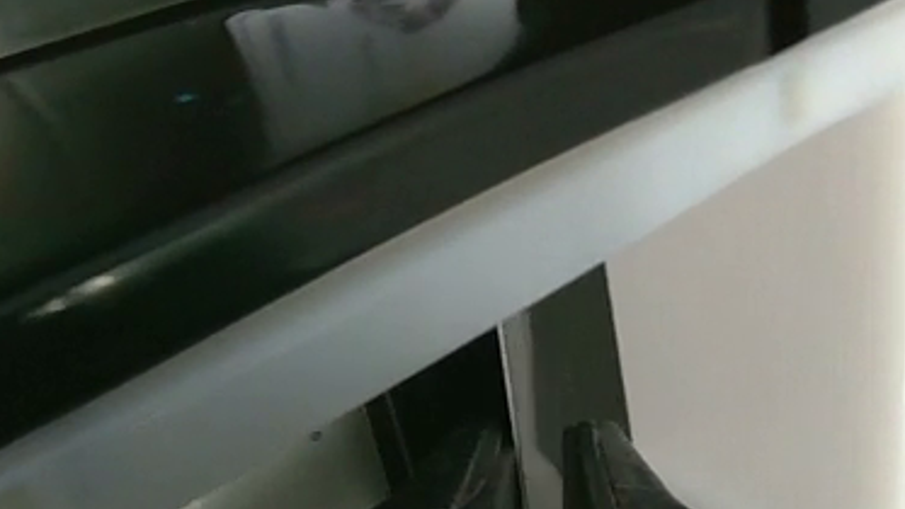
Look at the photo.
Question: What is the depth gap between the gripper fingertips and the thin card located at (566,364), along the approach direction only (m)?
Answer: In the gripper's forward direction, the gap from the tips to the thin card located at (566,364) measures 0.030 meters.

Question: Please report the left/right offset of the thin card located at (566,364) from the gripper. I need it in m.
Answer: The sideways correction needed to align the end effector with the thin card located at (566,364) is 0.005 meters right.

